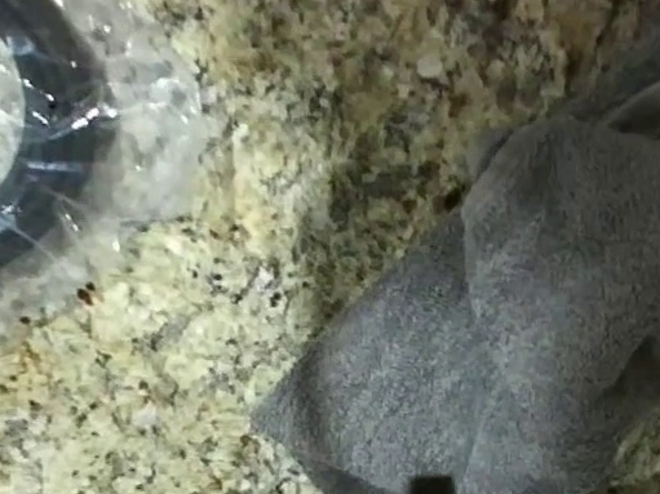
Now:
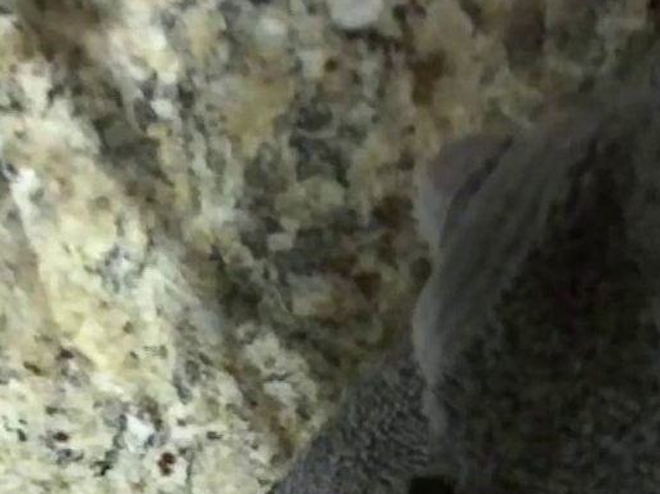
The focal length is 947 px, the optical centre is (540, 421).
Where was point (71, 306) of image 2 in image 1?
[246, 201]
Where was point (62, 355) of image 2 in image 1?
[233, 228]
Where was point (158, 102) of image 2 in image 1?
[322, 99]
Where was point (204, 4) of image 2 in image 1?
[356, 56]
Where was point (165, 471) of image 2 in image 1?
[273, 304]
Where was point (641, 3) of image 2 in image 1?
[561, 84]
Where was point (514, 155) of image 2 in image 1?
[516, 139]
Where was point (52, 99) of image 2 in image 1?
[268, 91]
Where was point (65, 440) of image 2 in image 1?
[219, 279]
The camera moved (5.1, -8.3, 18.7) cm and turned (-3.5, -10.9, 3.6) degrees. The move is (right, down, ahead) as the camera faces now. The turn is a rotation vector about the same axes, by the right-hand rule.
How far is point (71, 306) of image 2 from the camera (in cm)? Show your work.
Match in image 1: (246, 201)
Lens distortion: small
Without the rotation = (246, 201) rotated by (3.5, 10.9, -3.6) degrees = (417, 162)
Shift in x = 417 - 71 = 346 px
Pixels from centre = 417 - 540 = -123 px
Depth = (focal length · move right - pixels from centre · move ahead) / shift = (947 · 5.1 - (-123) · 18.7) / 346 = (4829.7 - (-2300.1)) / 346 = 7129.8 / 346 = 20.6 cm
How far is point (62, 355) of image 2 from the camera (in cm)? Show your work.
Match in image 1: (233, 228)
Lens distortion: small
Without the rotation = (233, 228) rotated by (3.5, 10.9, -3.6) degrees = (407, 190)
Shift in x = 407 - 62 = 345 px
Pixels from centre = 407 - 540 = -133 px
Depth = (focal length · move right - pixels from centre · move ahead) / shift = (947 · 5.1 - (-133) · 18.7) / 345 = (4829.7 - (-2487.1)) / 345 = 7316.8 / 345 = 21.2 cm
